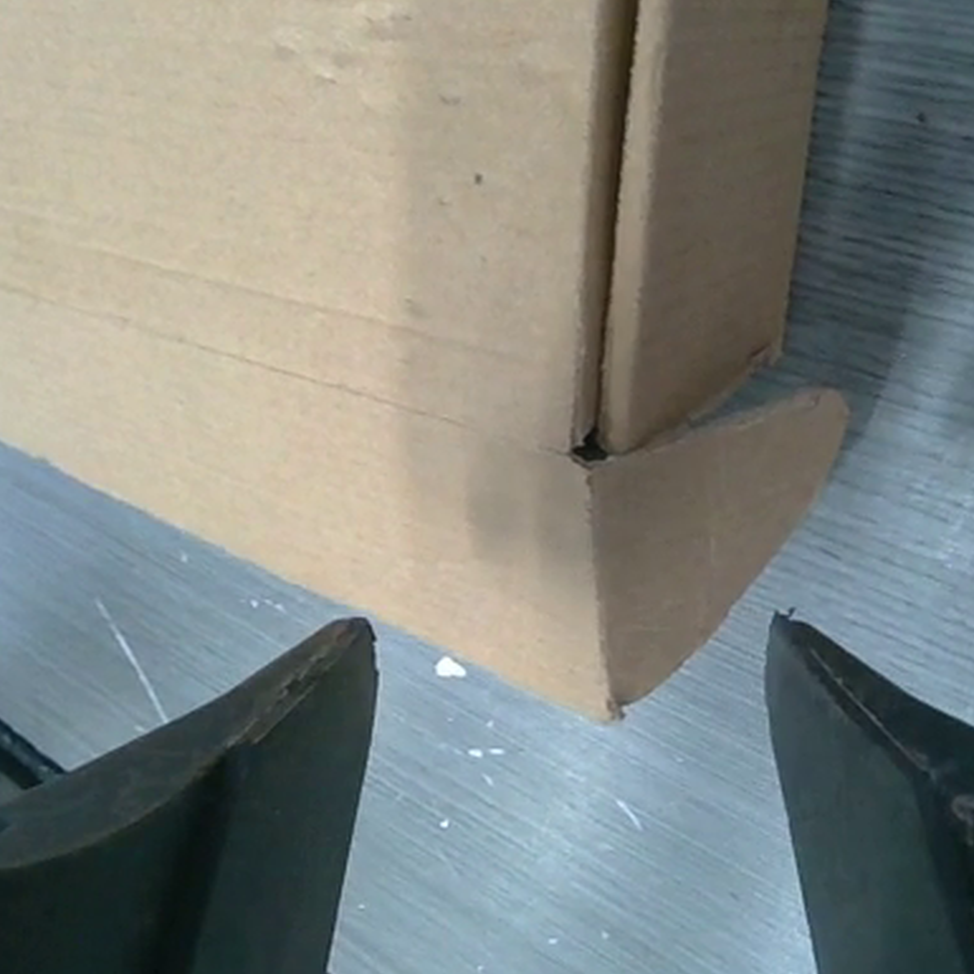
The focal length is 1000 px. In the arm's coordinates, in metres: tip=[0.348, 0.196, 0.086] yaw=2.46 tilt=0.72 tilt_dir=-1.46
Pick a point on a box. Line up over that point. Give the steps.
Box: pixel (355, 226)
Going straight down, the gripper lands at: (576, 622)
Gap right in the picture ≈ -0.035 m
Gap up in the picture ≈ 0.058 m
Picture right, in the arm's axes = (cos(yaw), sin(yaw)) = (cos(2.46), sin(2.46)) = (-0.777, 0.630)
Picture up, in the arm's axes = (-sin(yaw), cos(yaw)) = (-0.630, -0.777)
Move = gap right × picture right + gap up × picture up = -0.035 × (-0.777, 0.630) + 0.058 × (-0.630, -0.777) = (-0.009, -0.067) m
New position = tip + move = (0.348, 0.196) + (-0.009, -0.067) = (0.339, 0.129) m
Length of the move = √((-0.009)² + (-0.067)²) = 0.068 m
Already lined up (within 0.02 m)? 0.068 ≥ 0.02, so no
